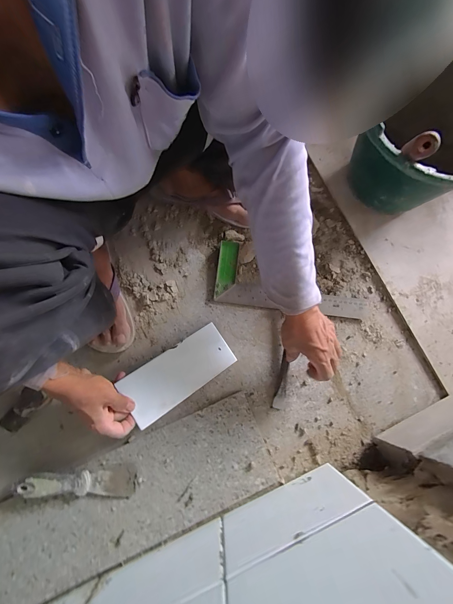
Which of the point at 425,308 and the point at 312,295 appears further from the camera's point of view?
the point at 425,308

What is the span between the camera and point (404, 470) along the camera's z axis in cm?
41.2

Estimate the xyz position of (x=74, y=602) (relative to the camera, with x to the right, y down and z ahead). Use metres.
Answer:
(-0.206, 0.408, 0.366)

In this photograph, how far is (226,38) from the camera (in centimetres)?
19.8

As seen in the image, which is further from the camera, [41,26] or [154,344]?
[154,344]

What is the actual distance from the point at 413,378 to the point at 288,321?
30.0cm

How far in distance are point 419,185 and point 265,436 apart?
1.584 feet

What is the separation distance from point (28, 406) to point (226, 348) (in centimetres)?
33.8

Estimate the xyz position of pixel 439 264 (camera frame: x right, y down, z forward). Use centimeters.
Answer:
(43.6, -7.6, 55.2)

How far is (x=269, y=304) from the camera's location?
1.732ft

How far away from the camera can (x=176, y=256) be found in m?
0.56

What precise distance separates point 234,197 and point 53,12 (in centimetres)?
42.2

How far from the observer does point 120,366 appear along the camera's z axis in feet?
1.61

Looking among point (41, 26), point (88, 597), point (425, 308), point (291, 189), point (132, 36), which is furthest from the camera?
point (425, 308)

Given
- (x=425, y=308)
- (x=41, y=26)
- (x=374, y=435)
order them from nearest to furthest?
(x=41, y=26) → (x=374, y=435) → (x=425, y=308)

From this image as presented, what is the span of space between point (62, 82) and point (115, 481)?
0.51m

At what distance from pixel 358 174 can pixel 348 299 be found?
252mm

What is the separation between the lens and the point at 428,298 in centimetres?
53.4

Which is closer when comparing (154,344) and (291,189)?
(291,189)

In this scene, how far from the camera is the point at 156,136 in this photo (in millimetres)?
276

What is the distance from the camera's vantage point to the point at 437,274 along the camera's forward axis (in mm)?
545

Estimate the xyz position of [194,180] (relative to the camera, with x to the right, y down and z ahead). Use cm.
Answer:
(-6.0, -22.4, 49.7)

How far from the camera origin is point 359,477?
43.2cm
